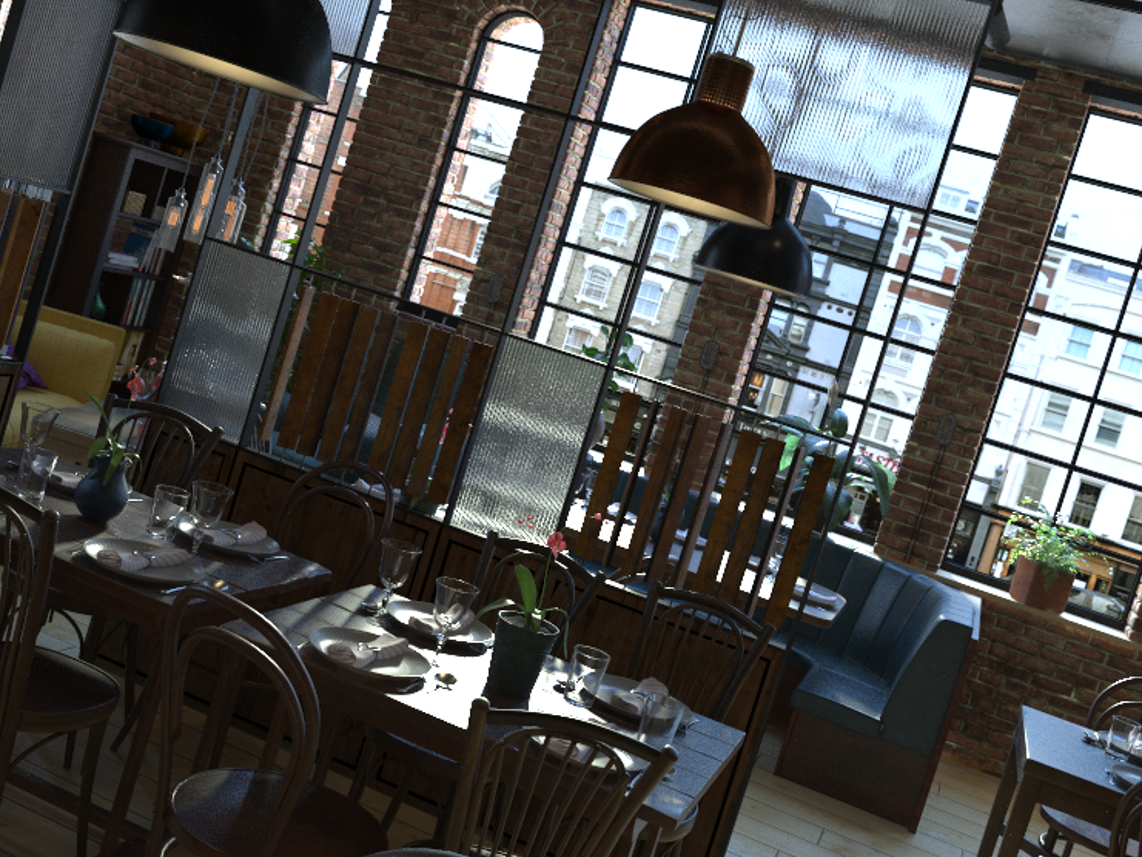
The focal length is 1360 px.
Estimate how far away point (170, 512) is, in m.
3.296
